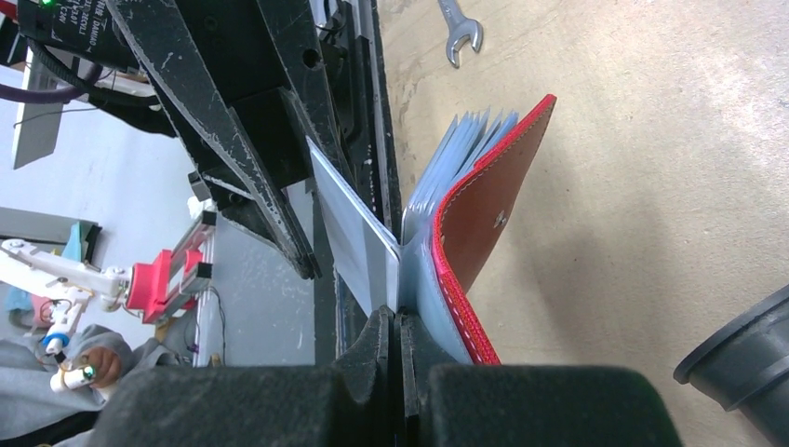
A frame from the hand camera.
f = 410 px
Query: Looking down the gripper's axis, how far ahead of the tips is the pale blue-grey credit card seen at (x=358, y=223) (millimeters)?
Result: 23 mm
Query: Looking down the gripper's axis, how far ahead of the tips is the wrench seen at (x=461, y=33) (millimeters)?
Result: 260 mm
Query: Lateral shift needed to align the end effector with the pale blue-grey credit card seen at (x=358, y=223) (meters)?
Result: Left 0.013 m
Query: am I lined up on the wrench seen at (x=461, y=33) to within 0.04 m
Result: No
